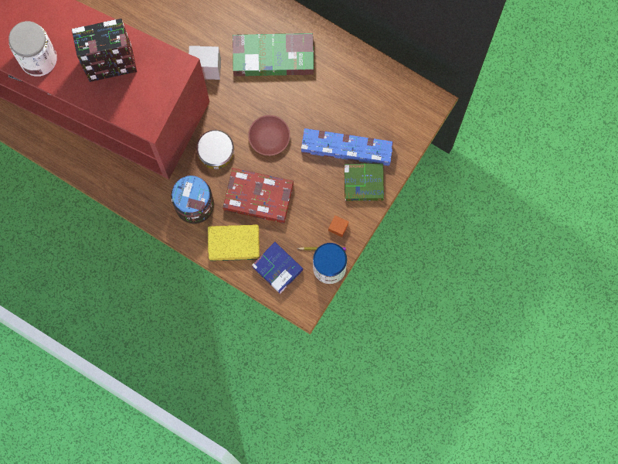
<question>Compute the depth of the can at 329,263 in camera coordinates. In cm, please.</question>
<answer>328cm</answer>
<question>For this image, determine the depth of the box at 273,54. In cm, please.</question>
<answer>344cm</answer>
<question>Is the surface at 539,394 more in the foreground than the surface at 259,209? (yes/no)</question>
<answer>no</answer>
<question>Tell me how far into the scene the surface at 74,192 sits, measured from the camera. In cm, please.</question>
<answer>415cm</answer>
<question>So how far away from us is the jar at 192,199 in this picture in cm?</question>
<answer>330cm</answer>
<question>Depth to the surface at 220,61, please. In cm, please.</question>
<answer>347cm</answer>
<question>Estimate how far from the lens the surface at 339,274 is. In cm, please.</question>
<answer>329cm</answer>
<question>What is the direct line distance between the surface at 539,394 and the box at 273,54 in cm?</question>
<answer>124cm</answer>
